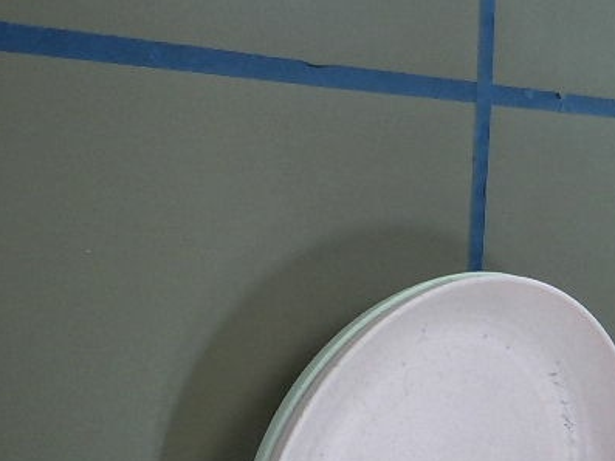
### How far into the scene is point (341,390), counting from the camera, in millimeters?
292 mm

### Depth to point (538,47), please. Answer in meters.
0.368 m

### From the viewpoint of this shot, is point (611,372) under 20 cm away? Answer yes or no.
no

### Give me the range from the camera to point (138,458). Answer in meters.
0.274 m

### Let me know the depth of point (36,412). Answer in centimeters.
25.4 cm

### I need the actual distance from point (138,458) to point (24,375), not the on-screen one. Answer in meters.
0.056 m

